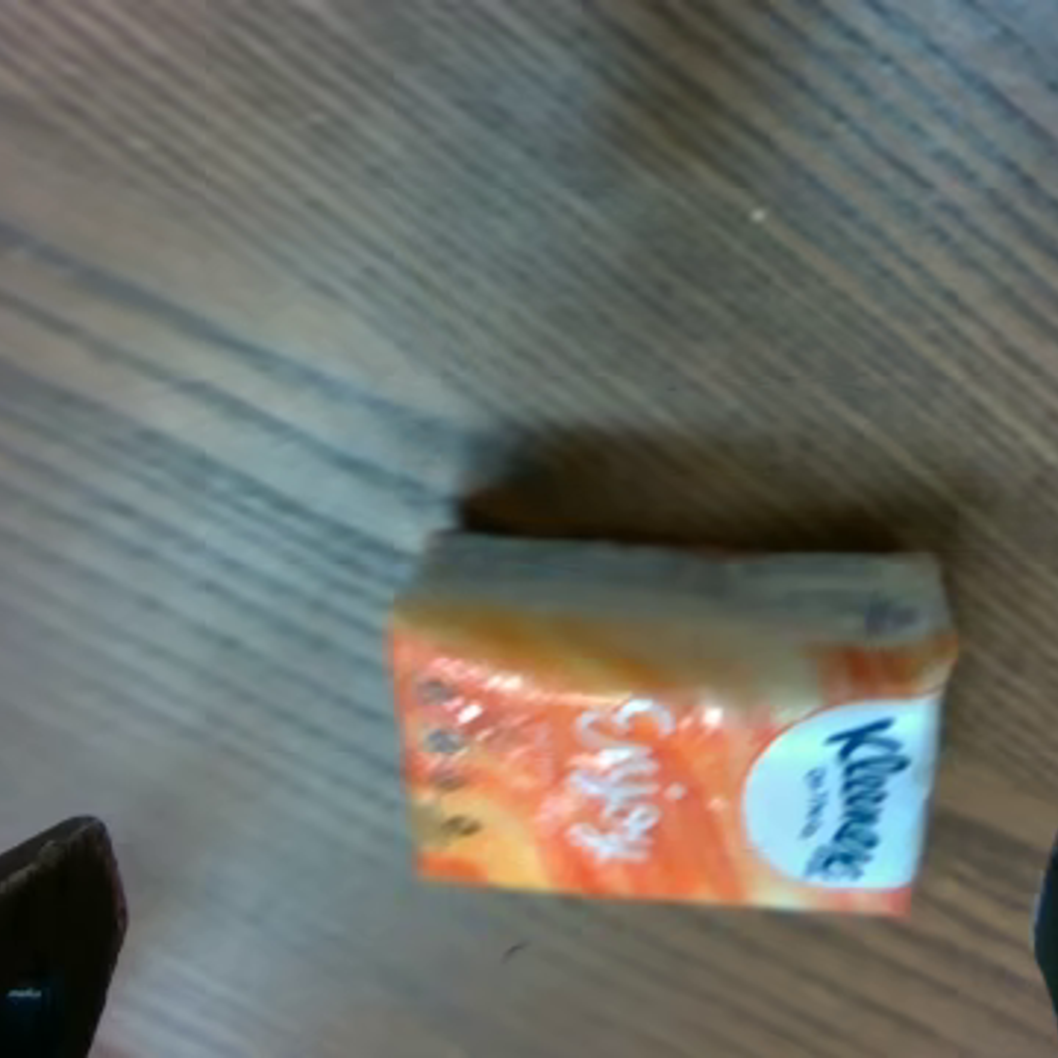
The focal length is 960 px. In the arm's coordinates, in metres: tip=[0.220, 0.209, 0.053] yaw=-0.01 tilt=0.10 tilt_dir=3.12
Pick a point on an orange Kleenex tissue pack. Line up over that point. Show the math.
Orange Kleenex tissue pack: pixel (674, 733)
Spot straight below the gripper: (596, 707)
Gap right in the picture ≈ 0.010 m
Gap up in the picture ≈ -0.003 m
Picture right, in the arm's axes = (cos(yaw), sin(yaw)) = (cos(-0.01), sin(-0.01)) = (1.000, -0.010)
Picture up, in the arm's axes = (-sin(yaw), cos(yaw)) = (0.010, 1.000)
Move = gap right × picture right + gap up × picture up = 0.010 × (1.000, -0.010) + (-0.003) × (0.010, 1.000) = (0.010, -0.003) m
Goal = tip + move = (0.220, 0.209) + (0.010, -0.003) = (0.230, 0.206) m
Distance to move = √(0.010² + (-0.003)²) = 0.010 m
Lined up before moving (within 0.02 m)? 0.010 < 0.02, so yes
